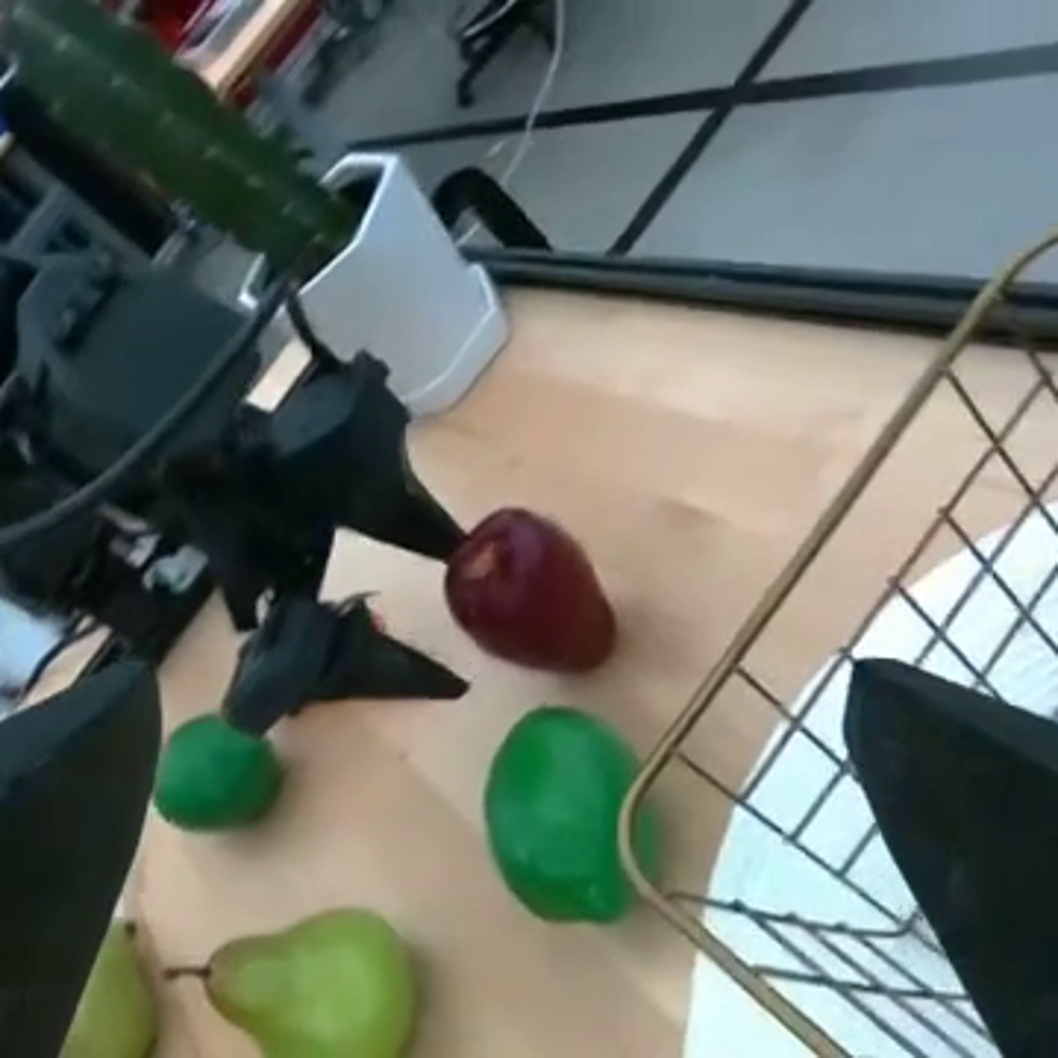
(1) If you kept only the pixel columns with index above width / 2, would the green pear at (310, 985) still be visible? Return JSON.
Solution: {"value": "no"}
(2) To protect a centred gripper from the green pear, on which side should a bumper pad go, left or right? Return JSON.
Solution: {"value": "left"}
